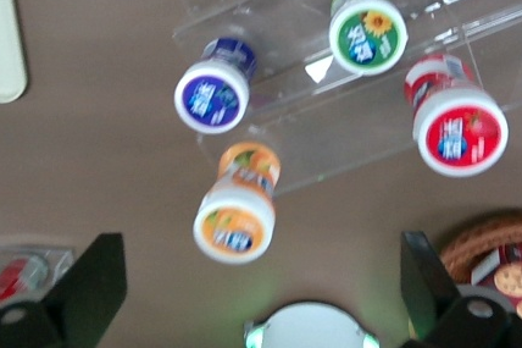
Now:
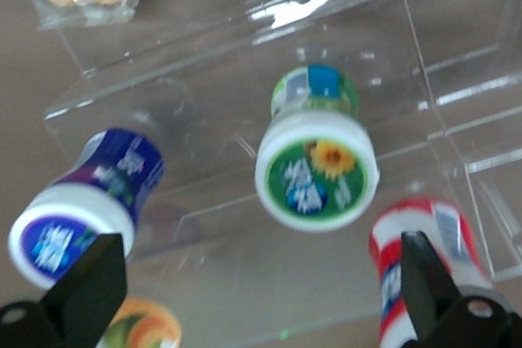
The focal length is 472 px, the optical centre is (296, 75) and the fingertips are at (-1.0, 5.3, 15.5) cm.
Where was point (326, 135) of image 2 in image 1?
[372, 7]
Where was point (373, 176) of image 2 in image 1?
[404, 35]
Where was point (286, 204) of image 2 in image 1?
[349, 57]
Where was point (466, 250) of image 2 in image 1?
[466, 77]
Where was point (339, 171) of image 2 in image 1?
[382, 31]
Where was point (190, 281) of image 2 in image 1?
[283, 133]
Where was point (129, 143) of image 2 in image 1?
[235, 44]
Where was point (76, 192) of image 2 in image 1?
[214, 61]
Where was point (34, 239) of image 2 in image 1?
[190, 94]
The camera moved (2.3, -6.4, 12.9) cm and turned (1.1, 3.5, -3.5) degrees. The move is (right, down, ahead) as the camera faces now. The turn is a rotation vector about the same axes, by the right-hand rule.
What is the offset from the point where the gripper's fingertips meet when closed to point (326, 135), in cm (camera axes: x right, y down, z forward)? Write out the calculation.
Same point in image 1: (372, 7)
Lens distortion: small
Without the rotation = (372, 7) rotated by (-1.1, -3.5, 3.5) degrees = (346, 21)
Shift in y = 21 - 135 = -114 px
Pixels from centre = 21 - 75 = -54 px
Depth = (focal length * move down - pixels from centre * move ahead) / shift = (472 * (-6.4) - (-54) * 12.9) / (-114) = (-3020.8 - (-696.6)) / (-114) = -2324.2 / (-114) = 20.4 cm
Right of the camera = (x - centre x) * depth / focal length = (326 - 296) * 20.4 / 472 = 1.3 cm
Down from the camera = (y - centre y) * depth / focal length = (135 - 75) * 20.4 / 472 = 2.6 cm
Offset = (right, down, depth) - fingertips = (1.3, 2.6, 20.4) - (-1.0, 5.3, 15.5) = (2.3, -2.7, 4.9) cm
Between the fingers? no
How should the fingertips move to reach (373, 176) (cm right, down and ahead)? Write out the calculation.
Same point in image 1: (404, 35)
Lens distortion: small
Without the rotation = (404, 35) rotated by (-1.1, -3.5, 3.5) degrees = (376, 50)
Shift in y = 50 - 176 = -126 px
Pixels from centre = 50 - 75 = -25 px
Depth = (focal length * move down - pixels from centre * move ahead) / shift = (472 * (-6.4) - (-25) * 12.9) / (-126) = (-3020.8 - (-322.5)) / (-126) = -2698.3 / (-126) = 21.4 cm
Right of the camera = (x - centre x) * depth / focal length = (373 - 296) * 21.4 / 472 = 3.5 cm
Down from the camera = (y - centre y) * depth / focal length = (176 - 75) * 21.4 / 472 = 4.6 cm
Offset = (right, down, depth) - fingertips = (3.5, 4.6, 21.4) - (-1.0, 5.3, 15.5) = (4.5, -0.7, 5.9) cm
Between the fingers? no
